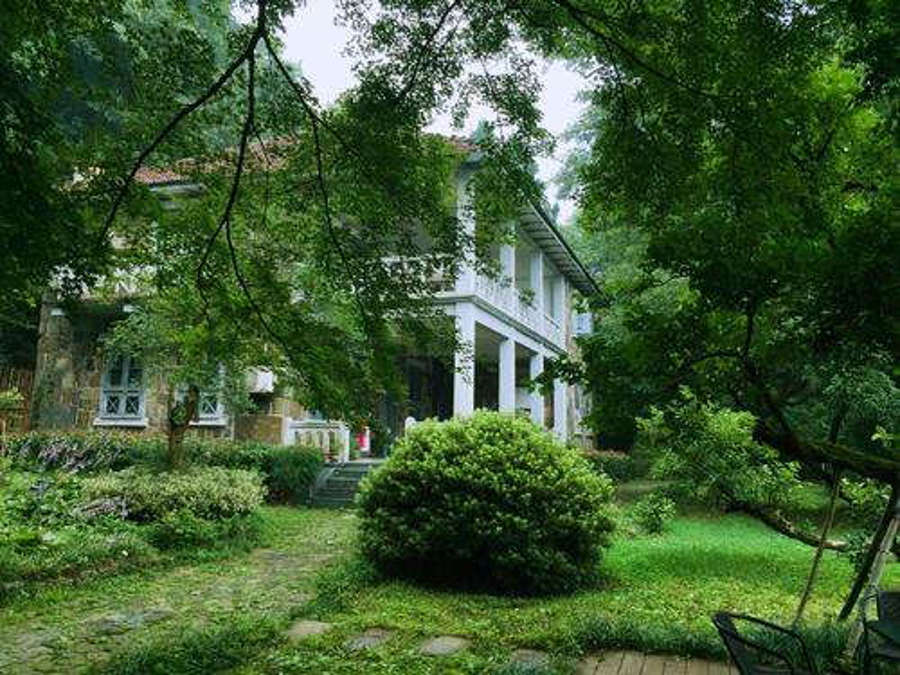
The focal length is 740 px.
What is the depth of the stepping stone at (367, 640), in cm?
491.0
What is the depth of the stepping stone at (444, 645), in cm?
478.5
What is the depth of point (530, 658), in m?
4.50
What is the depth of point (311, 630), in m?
5.23
